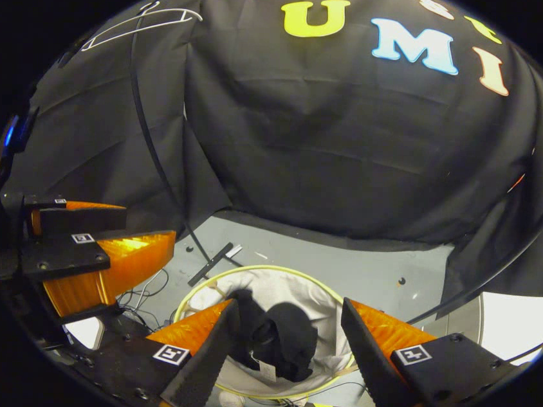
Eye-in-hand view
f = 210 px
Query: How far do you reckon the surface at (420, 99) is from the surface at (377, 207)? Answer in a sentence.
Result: In the real scene, the surface at (420, 99) and the surface at (377, 207) are separated by 54.3 cm, point to point.
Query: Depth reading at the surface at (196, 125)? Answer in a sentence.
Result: The image puts the surface at (196, 125) at a depth of 88.1 cm.
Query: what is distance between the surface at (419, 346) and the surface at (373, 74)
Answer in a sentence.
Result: The segment joining the surface at (419, 346) and the surface at (373, 74) has a length of 79.2 cm.
